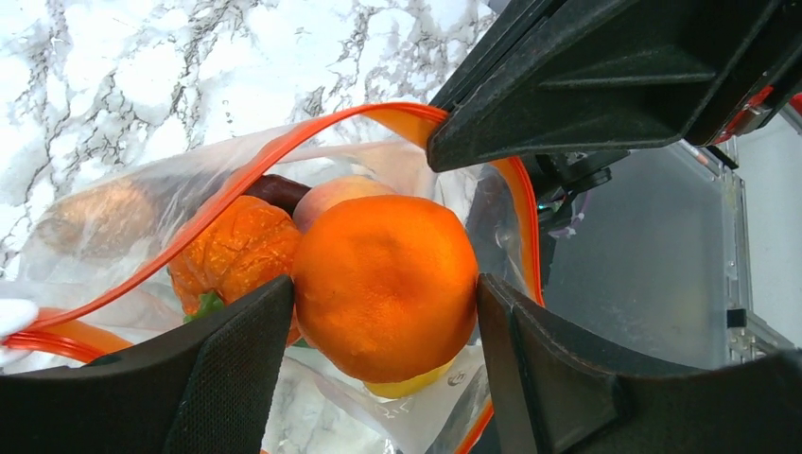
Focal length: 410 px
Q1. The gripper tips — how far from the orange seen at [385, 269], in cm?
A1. 1.8 cm

